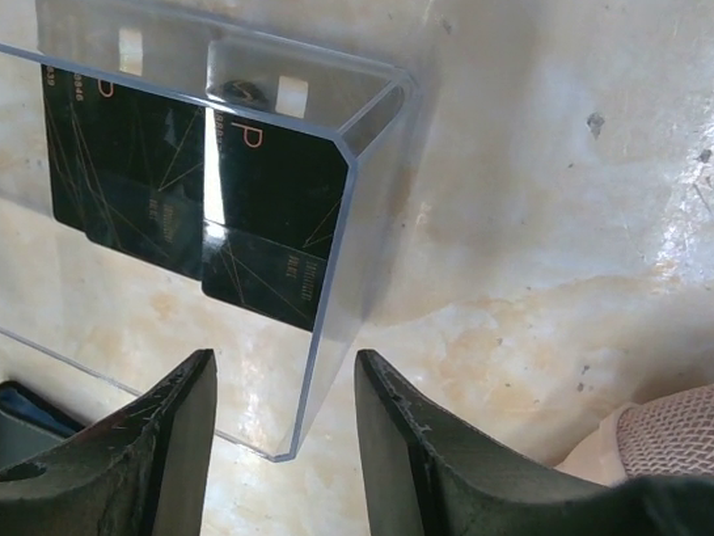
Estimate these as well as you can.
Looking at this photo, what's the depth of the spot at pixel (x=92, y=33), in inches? Approximately 7.0 inches.
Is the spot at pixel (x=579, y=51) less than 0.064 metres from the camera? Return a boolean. False
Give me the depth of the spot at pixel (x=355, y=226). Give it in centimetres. The camera is 18.2 centimetres from the spot at pixel (x=355, y=226).
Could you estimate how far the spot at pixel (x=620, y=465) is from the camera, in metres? 0.154 metres, roughly.
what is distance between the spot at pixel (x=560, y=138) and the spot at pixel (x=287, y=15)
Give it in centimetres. 8.0 centimetres
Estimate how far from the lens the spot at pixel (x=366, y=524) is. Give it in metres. Estimated at 0.255 metres.
